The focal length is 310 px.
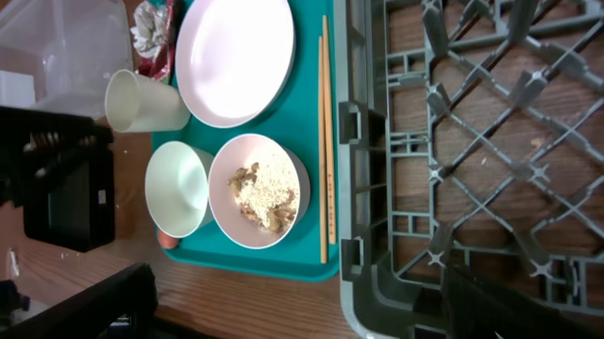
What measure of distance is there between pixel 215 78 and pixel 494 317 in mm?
394

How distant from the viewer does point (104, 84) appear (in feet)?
1.510

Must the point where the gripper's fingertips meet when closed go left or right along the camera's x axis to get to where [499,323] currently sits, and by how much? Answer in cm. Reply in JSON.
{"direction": "right", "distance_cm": 4.7}

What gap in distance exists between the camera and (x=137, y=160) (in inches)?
19.67

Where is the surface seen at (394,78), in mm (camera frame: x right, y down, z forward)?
(86, -80, 275)

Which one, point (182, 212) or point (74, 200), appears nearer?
point (182, 212)

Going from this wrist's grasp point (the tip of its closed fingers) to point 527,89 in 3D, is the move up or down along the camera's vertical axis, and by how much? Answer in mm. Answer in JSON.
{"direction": "up", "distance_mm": 82}

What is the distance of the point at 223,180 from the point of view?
35.3cm

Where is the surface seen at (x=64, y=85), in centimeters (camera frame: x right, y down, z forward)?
(-31.4, -11.1, 40.6)

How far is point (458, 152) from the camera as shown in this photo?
0.849 feet

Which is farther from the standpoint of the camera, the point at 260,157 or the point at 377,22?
the point at 260,157

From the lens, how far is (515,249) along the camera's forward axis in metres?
0.234

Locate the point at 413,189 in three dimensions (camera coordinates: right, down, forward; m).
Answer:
(0.104, 0.020, 0.276)

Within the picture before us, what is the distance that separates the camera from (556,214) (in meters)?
0.216

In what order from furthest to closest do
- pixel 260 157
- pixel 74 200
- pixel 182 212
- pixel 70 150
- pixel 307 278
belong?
pixel 74 200
pixel 182 212
pixel 260 157
pixel 307 278
pixel 70 150

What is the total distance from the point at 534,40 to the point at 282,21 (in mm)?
240

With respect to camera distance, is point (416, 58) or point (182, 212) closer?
point (416, 58)

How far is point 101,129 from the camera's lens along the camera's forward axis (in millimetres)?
275

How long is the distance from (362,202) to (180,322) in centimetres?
38.1

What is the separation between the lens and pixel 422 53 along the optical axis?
26.3 centimetres

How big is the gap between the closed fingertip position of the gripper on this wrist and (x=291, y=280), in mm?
278

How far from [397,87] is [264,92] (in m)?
0.156

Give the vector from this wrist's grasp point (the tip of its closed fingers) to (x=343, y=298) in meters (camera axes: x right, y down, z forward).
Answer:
(0.031, 0.056, 0.118)

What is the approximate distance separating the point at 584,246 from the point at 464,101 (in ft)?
0.442

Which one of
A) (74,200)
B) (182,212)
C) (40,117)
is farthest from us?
(74,200)

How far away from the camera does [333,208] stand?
31.8cm

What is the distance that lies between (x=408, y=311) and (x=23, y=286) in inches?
37.30
